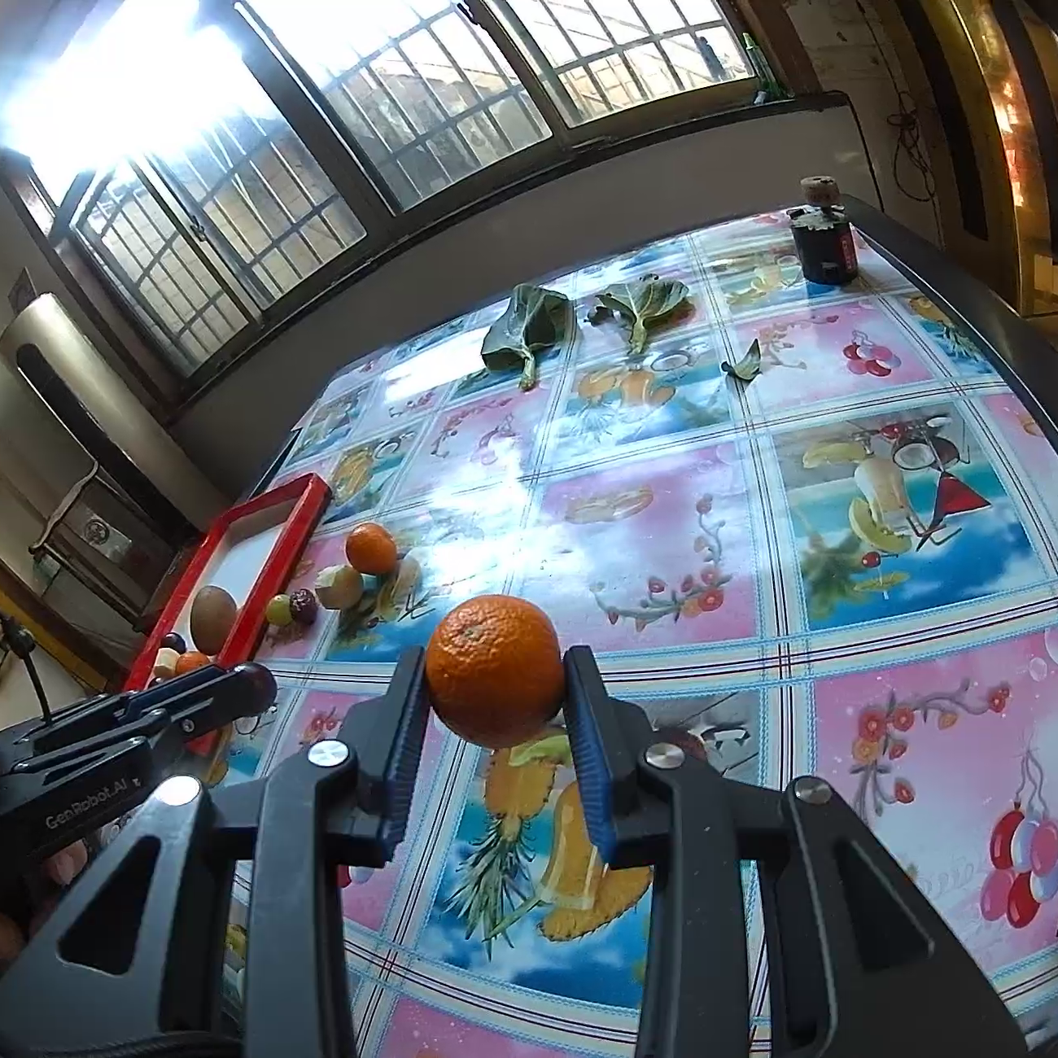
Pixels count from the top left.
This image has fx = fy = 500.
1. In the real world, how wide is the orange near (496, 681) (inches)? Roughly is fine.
1 inch
